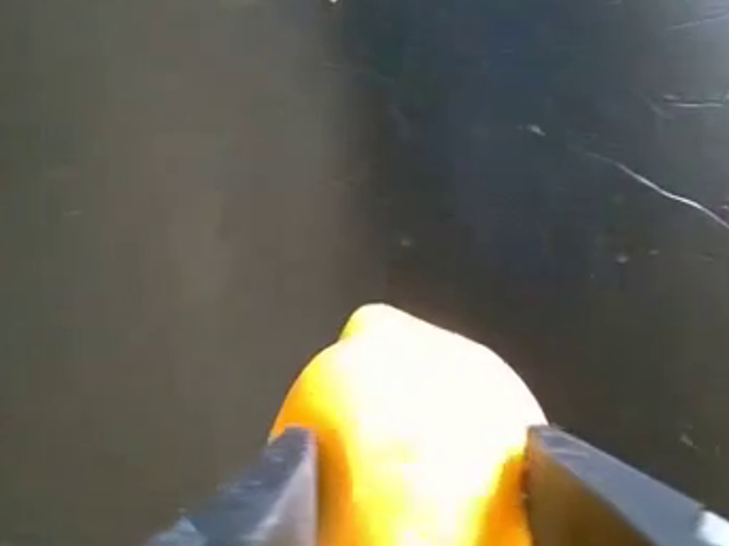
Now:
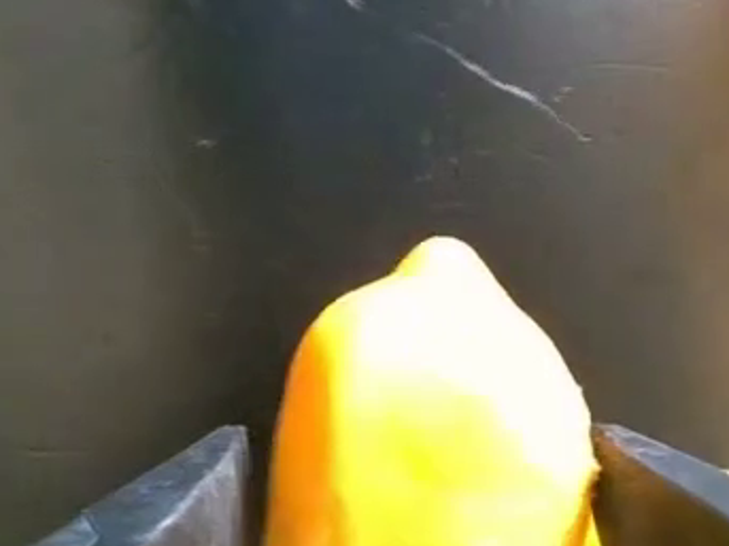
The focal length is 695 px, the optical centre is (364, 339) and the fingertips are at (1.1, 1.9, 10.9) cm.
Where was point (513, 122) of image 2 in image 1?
[680, 227]
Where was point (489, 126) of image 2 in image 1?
[658, 230]
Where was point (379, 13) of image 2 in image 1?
[558, 137]
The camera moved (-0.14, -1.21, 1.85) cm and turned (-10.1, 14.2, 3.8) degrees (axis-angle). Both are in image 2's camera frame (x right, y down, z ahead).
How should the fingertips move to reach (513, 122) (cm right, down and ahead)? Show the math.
In image 1: (680, 227)
Lens distortion: small
With the camera's turn undone = (680, 227) rotated by (10.1, -14.2, -3.8) degrees = (487, 95)
Shift in y = 95 − 122 = -27 px
Pixels from centre = 95 − 339 = -244 px
Depth = (focal length × move down − pixels from centre × move ahead) / shift = (695 × (-1.21) − (-244) × 1.85) / (-27) = (-840.95 − (-451.4)) / (-27) = -389.55 / (-27) = 14.4 cm
Right of the camera = (x − centre x) × depth / focal length = (513 − 364) × 14.4 / 695 = 3.1 cm
Down from the camera = (y − centre y) × depth / focal length = (122 − 339) × 14.4 / 695 = -4.5 cm
From the fingertips = (right, down, depth) − fingertips = (3.1, -4.5, 14.4) − (1.1, 1.9, 10.9) = (2.0, -6.4, 3.5) cm
Between the fingers? no
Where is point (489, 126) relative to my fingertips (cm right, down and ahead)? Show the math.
In image 1: (658, 230)
Lens distortion: small
With the camera's turn undone = (658, 230) rotated by (10.1, -14.2, -3.8) degrees = (467, 98)
Shift in y = 98 − 126 = -28 px
Pixels from centre = 98 − 339 = -241 px
Depth = (focal length × move down − pixels from centre × move ahead) / shift = (695 × (-1.21) − (-241) × 1.85) / (-28) = (-840.95 − (-445.85)) / (-28) = -395.1 / (-28) = 14.1 cm
Right of the camera = (x − centre x) × depth / focal length = (489 − 364) × 14.1 / 695 = 2.5 cm
Down from the camera = (y − centre y) × depth / focal length = (126 − 339) × 14.1 / 695 = -4.3 cm
From the fingertips = (right, down, depth) − fingertips = (2.5, -4.3, 14.1) − (1.1, 1.9, 10.9) = (1.4, -6.2, 3.2) cm
Between the fingers? no
